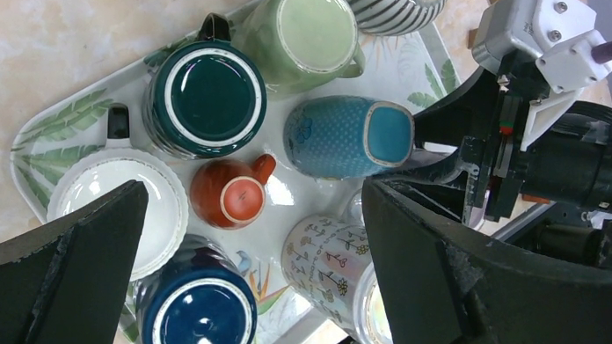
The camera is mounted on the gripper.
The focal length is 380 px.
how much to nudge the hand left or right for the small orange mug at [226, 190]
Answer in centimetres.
Left: 2.1 cm.
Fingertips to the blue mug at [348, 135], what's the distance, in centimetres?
16.0 cm.
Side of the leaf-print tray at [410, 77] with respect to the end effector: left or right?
Right.
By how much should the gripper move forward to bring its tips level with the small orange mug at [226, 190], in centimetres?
8.2 cm.
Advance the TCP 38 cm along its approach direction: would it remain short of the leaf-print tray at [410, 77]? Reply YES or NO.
NO.
